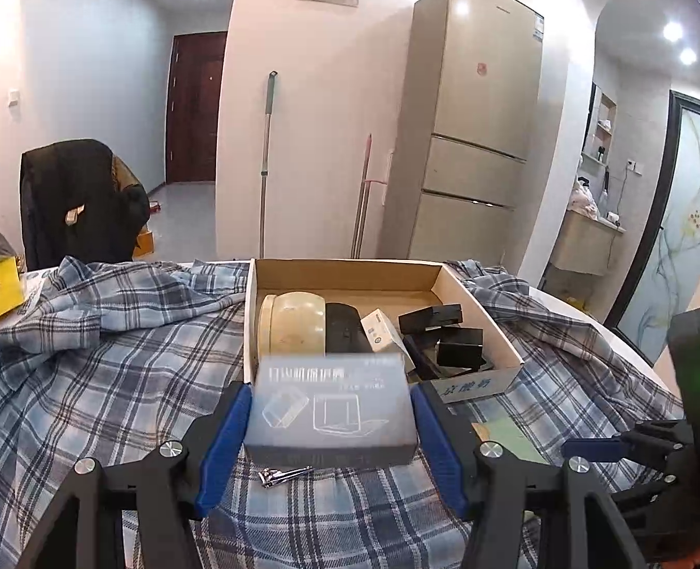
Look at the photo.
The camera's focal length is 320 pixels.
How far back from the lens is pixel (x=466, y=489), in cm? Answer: 6.3 cm.
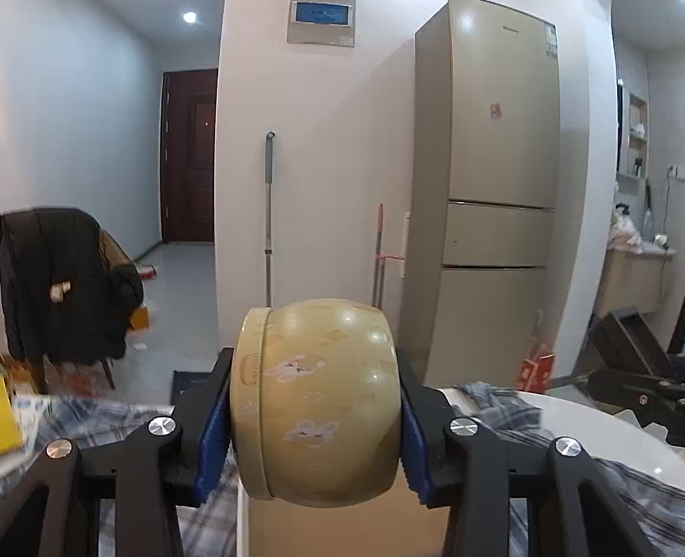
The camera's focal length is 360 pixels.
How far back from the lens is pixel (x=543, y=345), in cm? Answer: 168.5 cm.
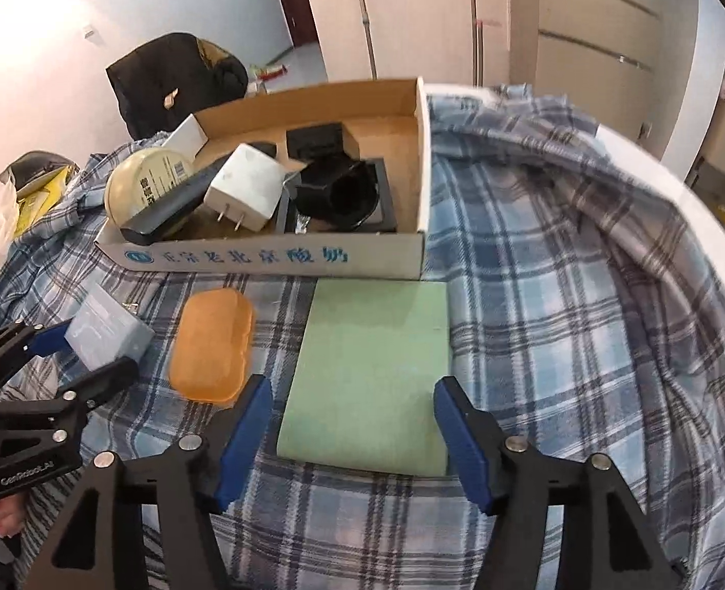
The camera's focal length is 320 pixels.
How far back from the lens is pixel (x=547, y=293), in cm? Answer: 15.3 cm.
